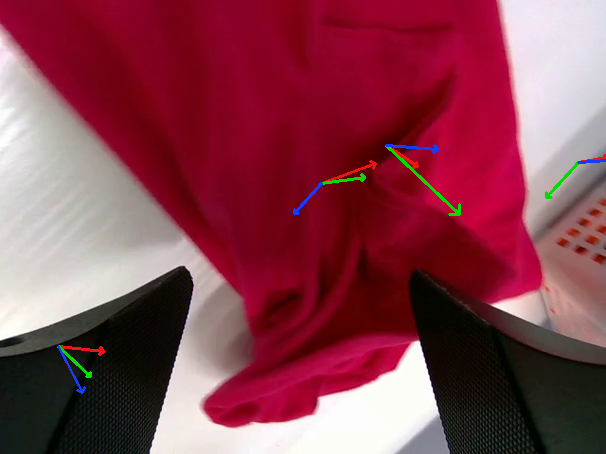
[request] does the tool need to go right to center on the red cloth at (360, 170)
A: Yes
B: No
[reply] A
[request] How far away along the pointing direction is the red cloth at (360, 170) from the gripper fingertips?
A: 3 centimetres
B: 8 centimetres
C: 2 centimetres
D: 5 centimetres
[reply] D
